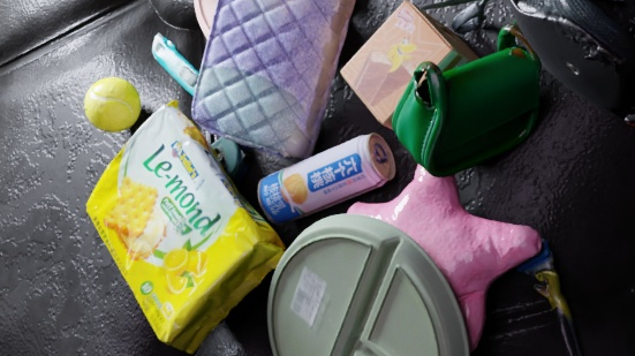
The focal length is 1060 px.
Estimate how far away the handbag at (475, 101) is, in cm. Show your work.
Opposite edges: (391, 127), (540, 63)
True size ≈ 14.2 cm
Size in the image = √((540 - 391)² + (127 - 63)²) = 162 px
Distance = focal length × true size / size in the image = 1060 × 14.2 / 162 = 92.9 cm
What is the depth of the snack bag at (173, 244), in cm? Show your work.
Opposite edges: (121, 148), (237, 305)
True size ≈ 20.4 cm
Size in the image = √((237 - 121)² + (305 - 148)²) = 195 px
Distance = focal length × true size / size in the image = 1060 × 20.4 / 195 = 110.9 cm
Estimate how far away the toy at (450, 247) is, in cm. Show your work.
Opposite edges: (349, 207), (476, 346)
True size ≈ 17.2 cm
Size in the image = √((476 - 349)² + (346 - 207)²) = 188 px
Distance = focal length × true size / size in the image = 1060 × 17.2 / 188 = 97.0 cm
